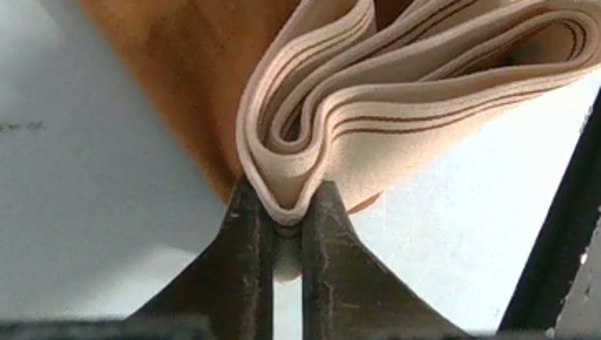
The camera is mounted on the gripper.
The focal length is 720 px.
The image puts the surface at (419, 153) at a depth of 143 mm.
In this image, the depth of the surface at (349, 43) is roughly 131 mm.
distance from the surface at (67, 315) to the surface at (366, 213) is roughly 80 mm
The surface at (304, 216) appears at a camera distance of 124 mm.
The camera sees the surface at (249, 22) at a depth of 129 mm.
Of the surface at (141, 30) and the surface at (366, 213), the camera is closer to the surface at (141, 30).
In the real scene, the surface at (249, 22) and the surface at (419, 153) are separated by 43 mm, point to point.
The distance from the camera to the surface at (67, 315) is 136 mm.
